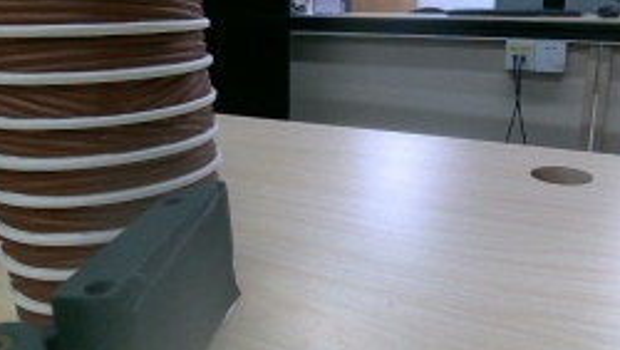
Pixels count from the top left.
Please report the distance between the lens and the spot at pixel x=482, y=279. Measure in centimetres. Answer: 26.5 centimetres
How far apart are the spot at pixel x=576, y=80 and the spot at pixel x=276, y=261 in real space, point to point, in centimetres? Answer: 139.1 centimetres
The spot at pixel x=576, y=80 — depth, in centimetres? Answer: 141.8 centimetres
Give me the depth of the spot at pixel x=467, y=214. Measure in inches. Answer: 13.6 inches
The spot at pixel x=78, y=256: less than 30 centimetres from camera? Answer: yes
